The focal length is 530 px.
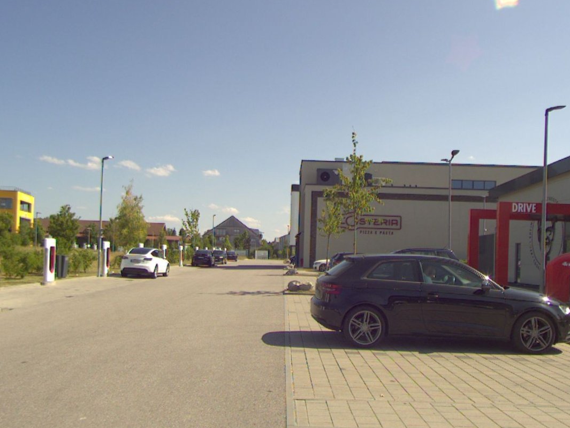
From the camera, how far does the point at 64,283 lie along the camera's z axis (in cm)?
2051

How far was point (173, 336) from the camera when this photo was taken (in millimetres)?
8416

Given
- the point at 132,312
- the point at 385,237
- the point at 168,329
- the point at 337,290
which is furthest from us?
the point at 385,237

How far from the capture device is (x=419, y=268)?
335 inches

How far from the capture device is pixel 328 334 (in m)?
8.97

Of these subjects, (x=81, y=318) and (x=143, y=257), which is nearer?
(x=81, y=318)

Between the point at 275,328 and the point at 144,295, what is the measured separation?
24.8 feet

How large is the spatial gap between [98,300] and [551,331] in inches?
441

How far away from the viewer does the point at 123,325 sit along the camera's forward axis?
9.52 m

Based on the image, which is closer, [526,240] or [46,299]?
[46,299]

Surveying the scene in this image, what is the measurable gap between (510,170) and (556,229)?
79.0 feet

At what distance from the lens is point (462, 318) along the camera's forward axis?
26.3 feet

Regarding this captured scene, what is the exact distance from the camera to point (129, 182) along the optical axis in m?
71.5

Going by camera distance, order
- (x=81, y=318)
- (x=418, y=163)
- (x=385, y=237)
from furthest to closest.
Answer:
(x=418, y=163) > (x=385, y=237) > (x=81, y=318)

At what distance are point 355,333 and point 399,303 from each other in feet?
3.39

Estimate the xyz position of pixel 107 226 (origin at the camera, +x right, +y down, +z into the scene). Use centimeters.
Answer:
(-2638, 186, 7738)

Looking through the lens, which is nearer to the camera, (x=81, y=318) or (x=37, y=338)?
(x=37, y=338)

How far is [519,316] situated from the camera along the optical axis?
8054 mm

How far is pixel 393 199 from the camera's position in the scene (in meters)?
45.2

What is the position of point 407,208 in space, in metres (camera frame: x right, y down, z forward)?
(10.30, -0.44, 45.14)

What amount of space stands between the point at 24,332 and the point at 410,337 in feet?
21.4

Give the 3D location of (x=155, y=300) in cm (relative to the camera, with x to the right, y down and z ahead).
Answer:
(-359, 229, 1434)

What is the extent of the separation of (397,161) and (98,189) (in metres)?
29.4
